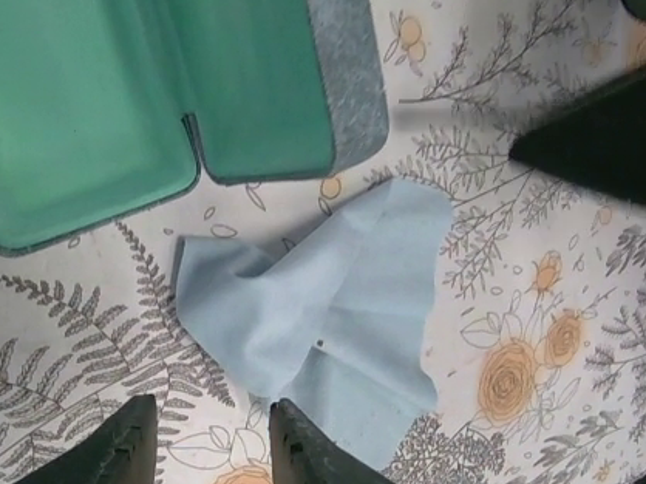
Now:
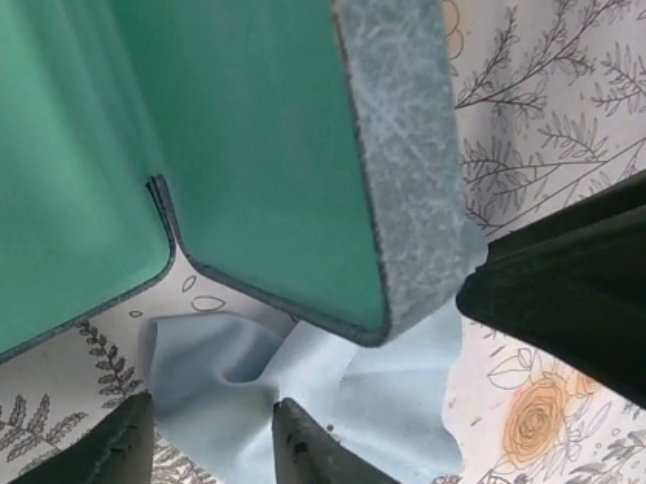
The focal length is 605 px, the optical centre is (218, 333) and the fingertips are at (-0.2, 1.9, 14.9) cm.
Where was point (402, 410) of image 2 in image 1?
[384, 346]
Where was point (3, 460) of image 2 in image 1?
[62, 334]
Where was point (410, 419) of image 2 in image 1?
[391, 354]
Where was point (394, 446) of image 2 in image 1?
[376, 370]
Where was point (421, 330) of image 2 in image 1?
[396, 278]
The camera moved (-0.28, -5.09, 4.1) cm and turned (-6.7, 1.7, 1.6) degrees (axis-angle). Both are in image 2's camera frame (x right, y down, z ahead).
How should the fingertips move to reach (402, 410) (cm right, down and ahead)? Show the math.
In image 1: (384, 346)
Lens distortion: small
Corrected for the turn = (384, 346) rotated by (6.7, -1.7, -1.6) degrees = (365, 271)
Parallax in y = 271 − 410 = -139 px
Pixels from centre = 271 − 333 = -62 px
Depth = (focal length × move down − pixels from centre × move ahead) / parallax = (605 × (-5.09) − (-62) × 4.1) / (-139) = (-3079.45 − (-254.2)) / (-139) = -2825.25 / (-139) = 20.3 cm
Right of the camera = (x − centre x) × depth / focal length = (402 − 218) × 20.3 / 605 = 6.2 cm
Down from the camera = (y − centre y) × depth / focal length = (410 − 333) × 20.3 / 605 = 2.6 cm
From the fingertips = (right, down, depth) − fingertips = (6.2, 2.6, 20.3) − (-0.2, 1.9, 14.9) = (6.4, 0.7, 5.4) cm
Between the fingers? no
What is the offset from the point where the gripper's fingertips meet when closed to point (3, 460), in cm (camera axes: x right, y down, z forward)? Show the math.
In image 1: (62, 334)
Lens distortion: small
Corrected for the turn = (62, 334) rotated by (6.7, -1.7, -1.6) degrees = (41, 267)
Parallax in y = 267 − 460 = -193 px
Pixels from centre = 267 − 333 = -66 px
Depth = (focal length × move down − pixels from centre × move ahead) / parallax = (605 × (-5.09) − (-66) × 4.1) / (-193) = (-3079.45 − (-270.6)) / (-193) = -2808.85 / (-193) = 14.6 cm
Right of the camera = (x − centre x) × depth / focal length = (3 − 218) × 14.6 / 605 = -5.2 cm
Down from the camera = (y − centre y) × depth / focal length = (460 − 333) × 14.6 / 605 = 3.1 cm
From the fingertips = (right, down, depth) − fingertips = (-5.2, 3.1, 14.6) − (-0.2, 1.9, 14.9) = (-5.0, 1.2, -0.3) cm
Between the fingers? no
